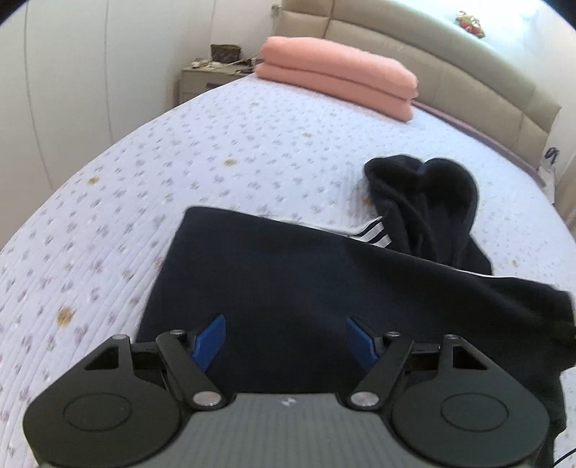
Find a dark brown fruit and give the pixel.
not found

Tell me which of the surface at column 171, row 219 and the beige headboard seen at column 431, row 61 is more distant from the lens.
beige headboard seen at column 431, row 61

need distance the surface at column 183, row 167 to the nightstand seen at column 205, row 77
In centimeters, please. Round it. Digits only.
129

